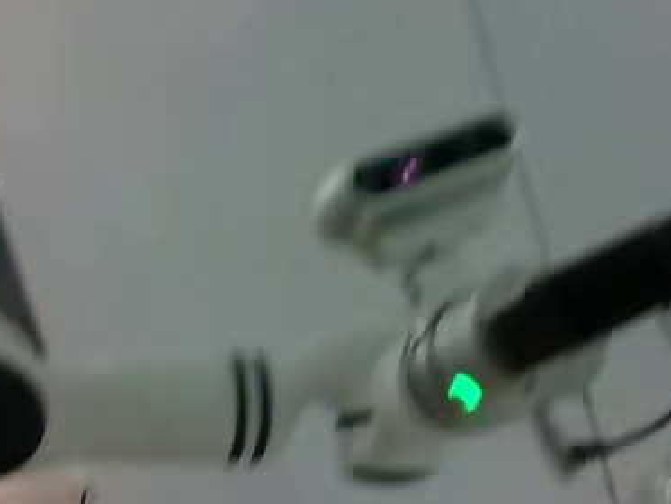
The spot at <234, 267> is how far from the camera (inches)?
The depth is 32.2 in.
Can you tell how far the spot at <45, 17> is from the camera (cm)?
Its depth is about 81.4 cm.
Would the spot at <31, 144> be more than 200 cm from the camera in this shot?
No.
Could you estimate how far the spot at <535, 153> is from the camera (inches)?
31.1 in or so.
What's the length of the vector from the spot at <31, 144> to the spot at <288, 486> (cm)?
Approximately 32.0 cm.
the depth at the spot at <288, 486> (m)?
It's about 0.829 m away.
